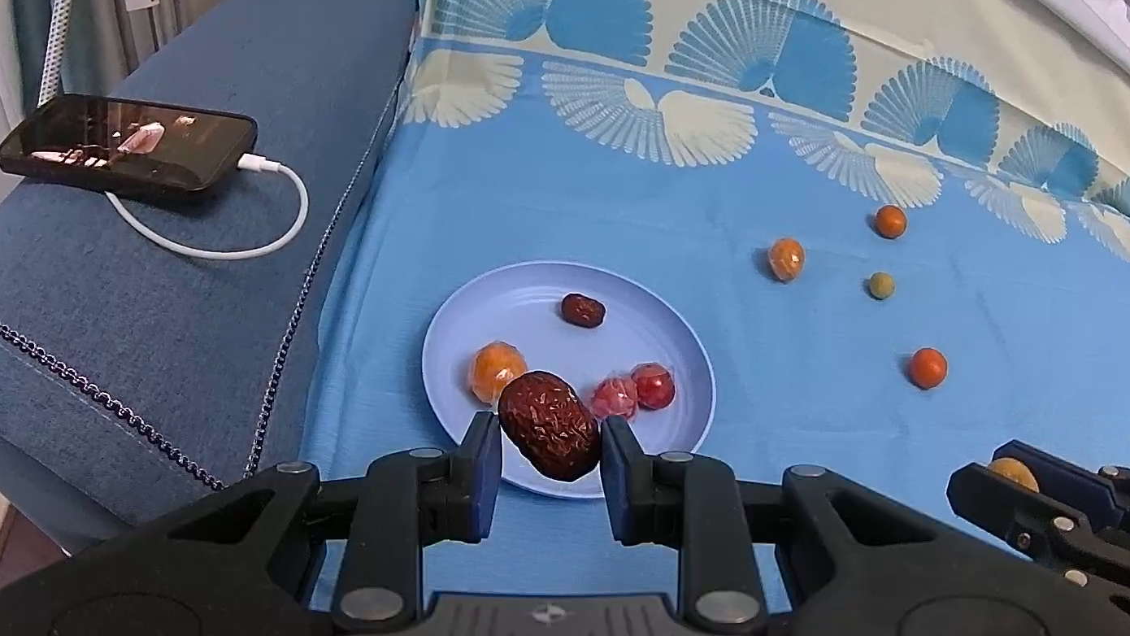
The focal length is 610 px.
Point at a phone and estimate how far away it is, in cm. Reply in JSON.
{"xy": [127, 152], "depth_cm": 26.6}
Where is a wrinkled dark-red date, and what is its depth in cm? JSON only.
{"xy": [550, 425], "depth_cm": 13.7}
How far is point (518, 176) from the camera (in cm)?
59.9
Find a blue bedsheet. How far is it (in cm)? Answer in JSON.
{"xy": [775, 389], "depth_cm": 44.8}
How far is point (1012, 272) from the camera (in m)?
0.61
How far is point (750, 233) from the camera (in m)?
0.59
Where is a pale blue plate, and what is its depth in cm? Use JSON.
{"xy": [677, 344], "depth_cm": 44.8}
